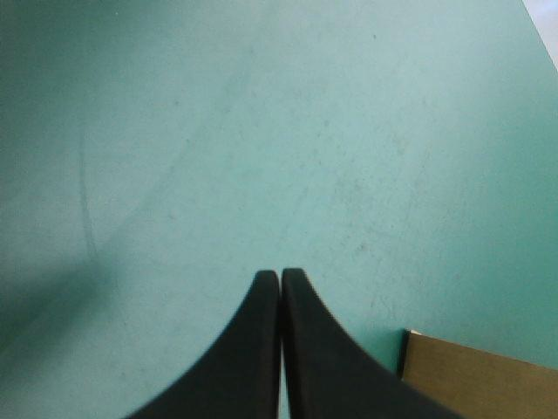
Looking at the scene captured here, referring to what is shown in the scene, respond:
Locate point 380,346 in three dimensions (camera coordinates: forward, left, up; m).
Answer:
(0.256, -0.062, -0.094)

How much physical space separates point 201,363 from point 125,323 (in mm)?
102

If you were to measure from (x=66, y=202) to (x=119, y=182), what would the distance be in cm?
2.0

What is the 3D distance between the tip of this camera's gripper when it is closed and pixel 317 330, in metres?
0.036

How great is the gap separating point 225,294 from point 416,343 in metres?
0.139

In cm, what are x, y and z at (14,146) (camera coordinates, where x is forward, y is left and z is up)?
(14.7, 8.8, 1.4)

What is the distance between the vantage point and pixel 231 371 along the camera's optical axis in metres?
0.071

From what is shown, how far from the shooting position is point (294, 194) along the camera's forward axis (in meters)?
0.226

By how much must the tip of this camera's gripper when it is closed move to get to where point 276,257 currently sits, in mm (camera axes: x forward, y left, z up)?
(94, 1, -3)

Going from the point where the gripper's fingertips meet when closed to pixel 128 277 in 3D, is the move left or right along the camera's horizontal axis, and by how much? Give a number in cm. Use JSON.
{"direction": "left", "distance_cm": 5.8}

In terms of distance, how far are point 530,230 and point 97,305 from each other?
0.401m

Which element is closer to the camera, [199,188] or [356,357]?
[356,357]

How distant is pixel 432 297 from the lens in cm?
29.6

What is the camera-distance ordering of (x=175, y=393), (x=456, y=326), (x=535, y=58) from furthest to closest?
(x=535, y=58), (x=456, y=326), (x=175, y=393)

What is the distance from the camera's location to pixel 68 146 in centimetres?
15.8

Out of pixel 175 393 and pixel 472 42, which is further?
pixel 472 42

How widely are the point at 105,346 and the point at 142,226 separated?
4.5cm

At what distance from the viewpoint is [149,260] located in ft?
0.565

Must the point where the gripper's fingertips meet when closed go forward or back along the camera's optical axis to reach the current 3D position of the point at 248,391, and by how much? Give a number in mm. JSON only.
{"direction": "back", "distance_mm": 55}

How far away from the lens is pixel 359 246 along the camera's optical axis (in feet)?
0.834

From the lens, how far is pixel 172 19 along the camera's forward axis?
0.192 m

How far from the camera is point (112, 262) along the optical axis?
16.3cm

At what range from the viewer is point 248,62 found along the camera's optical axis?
21.7 cm

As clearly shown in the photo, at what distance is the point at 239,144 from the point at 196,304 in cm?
7.6

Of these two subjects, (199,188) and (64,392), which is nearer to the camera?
(64,392)

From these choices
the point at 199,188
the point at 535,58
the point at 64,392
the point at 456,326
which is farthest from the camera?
the point at 535,58

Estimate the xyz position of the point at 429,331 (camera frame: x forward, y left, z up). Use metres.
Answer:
(0.290, -0.103, -0.096)
